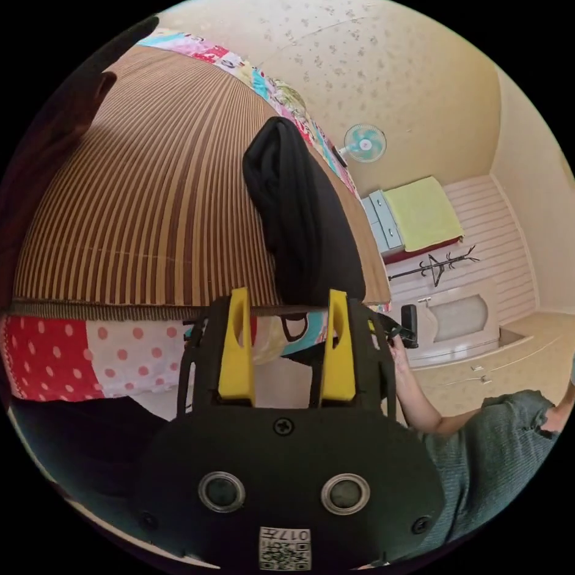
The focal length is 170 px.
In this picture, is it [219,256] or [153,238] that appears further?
[219,256]

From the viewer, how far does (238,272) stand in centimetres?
24.8

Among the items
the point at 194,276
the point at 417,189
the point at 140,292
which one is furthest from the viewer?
the point at 417,189

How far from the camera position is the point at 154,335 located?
14.2 centimetres

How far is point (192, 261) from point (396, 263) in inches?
140.65

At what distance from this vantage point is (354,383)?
0.063 m

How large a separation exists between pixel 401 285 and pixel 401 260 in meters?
0.496

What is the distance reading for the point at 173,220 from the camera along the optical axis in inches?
7.11

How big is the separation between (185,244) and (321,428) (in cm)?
22.4

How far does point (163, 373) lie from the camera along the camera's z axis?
0.149 meters

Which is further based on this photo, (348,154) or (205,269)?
(348,154)

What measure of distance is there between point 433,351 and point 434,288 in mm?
1178

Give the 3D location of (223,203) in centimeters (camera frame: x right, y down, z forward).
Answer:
(-10.6, -13.9, 25.8)

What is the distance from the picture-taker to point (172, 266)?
171 millimetres

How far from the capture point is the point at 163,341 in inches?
5.86

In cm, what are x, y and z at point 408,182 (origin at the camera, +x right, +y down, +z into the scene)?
(209.6, -186.0, 223.6)

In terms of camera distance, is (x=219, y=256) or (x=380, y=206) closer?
(x=219, y=256)

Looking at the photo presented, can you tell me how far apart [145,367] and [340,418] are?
0.626 feet

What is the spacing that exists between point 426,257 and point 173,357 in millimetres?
3605

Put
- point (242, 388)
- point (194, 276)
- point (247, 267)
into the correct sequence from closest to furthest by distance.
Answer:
point (242, 388), point (194, 276), point (247, 267)

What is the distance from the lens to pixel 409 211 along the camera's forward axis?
90.99 inches

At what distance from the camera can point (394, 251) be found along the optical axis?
2.595 meters

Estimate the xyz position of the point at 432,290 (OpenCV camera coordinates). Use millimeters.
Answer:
(2700, 33, 2531)
